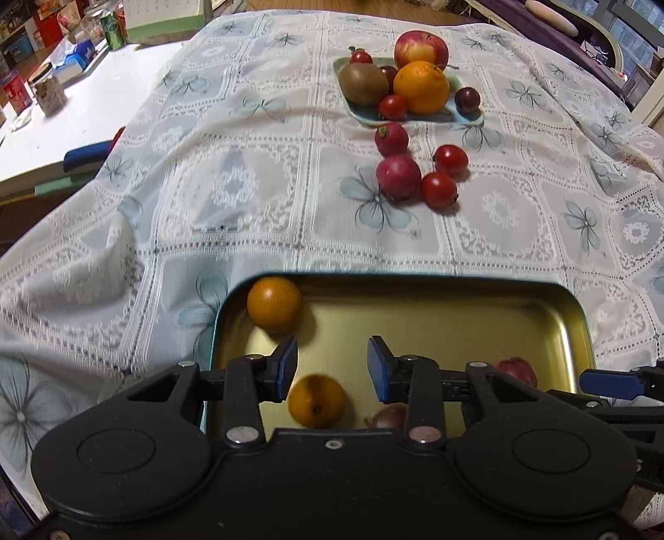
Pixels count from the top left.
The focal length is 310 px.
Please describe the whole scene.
A black gripper is positioned over a tray on a table covered with a patterned cloth, and the tray holds two orange fruits and some darker, reddish items. Beyond the tray, several red and purplish round items lie on the cloth, and a pale dish holds more produce. A white surface with assorted containers stands at the upper left.
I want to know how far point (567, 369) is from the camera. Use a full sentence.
The distance from the camera to point (567, 369) is 0.222 meters.
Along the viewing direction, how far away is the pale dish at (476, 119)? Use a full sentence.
The range from the camera to the pale dish at (476, 119) is 0.354 meters.
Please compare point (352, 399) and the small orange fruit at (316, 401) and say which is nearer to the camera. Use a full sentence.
Between point (352, 399) and the small orange fruit at (316, 401), the one more in the foreground is the small orange fruit at (316, 401).
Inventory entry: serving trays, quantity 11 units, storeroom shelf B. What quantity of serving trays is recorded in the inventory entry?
The recorded quantity of serving trays is 11 units.
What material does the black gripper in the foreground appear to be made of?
The black gripper appears to be made mostly of plastic.
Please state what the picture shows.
The picture shows a black gripper above a tray of fruit on a cloth-covered table, with more produce on the cloth and on a dish behind it.
